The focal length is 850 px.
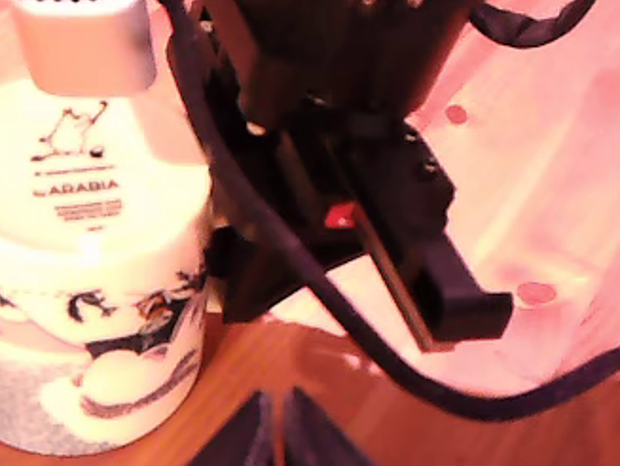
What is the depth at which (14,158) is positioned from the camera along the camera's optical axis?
21.4cm

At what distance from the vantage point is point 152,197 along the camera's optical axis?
21.7 cm

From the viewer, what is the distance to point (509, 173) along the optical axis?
0.376 m

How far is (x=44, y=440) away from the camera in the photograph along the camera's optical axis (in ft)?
0.790

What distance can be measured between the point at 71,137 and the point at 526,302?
0.184 m

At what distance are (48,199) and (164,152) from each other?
0.116ft

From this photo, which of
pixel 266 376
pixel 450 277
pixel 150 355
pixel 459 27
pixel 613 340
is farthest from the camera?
pixel 613 340

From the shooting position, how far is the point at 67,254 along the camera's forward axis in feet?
0.647

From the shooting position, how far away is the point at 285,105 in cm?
19.9

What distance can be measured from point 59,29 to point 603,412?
0.229 m

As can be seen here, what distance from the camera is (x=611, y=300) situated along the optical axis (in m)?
0.336

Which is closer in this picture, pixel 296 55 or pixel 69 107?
pixel 296 55

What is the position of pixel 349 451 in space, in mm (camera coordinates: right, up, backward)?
(5, -28, -110)

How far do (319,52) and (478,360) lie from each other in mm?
152

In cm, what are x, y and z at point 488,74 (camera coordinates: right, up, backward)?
(8.6, 7.7, -42.2)

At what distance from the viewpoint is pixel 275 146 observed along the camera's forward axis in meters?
0.218

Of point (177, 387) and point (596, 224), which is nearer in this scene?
point (177, 387)

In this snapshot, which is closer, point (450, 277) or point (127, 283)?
point (450, 277)

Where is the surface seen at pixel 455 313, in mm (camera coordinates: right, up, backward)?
(30, -16, -177)

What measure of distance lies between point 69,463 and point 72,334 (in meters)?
0.058

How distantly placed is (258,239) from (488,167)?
0.190 m

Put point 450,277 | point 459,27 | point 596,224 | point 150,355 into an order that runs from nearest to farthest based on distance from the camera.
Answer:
point 450,277, point 459,27, point 150,355, point 596,224

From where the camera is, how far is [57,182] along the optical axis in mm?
213
